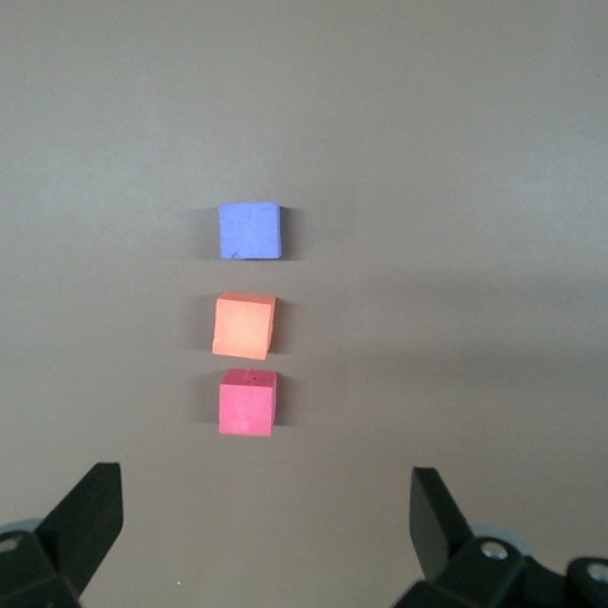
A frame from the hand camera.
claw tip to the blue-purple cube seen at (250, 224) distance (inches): 15.4
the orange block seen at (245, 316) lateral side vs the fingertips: left
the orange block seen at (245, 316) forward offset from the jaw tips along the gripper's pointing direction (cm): 38.1
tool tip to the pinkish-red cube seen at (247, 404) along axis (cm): 38.6
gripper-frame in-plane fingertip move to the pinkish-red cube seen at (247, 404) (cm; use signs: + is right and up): [-4.7, -8.0]
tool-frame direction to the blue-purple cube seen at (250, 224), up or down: up
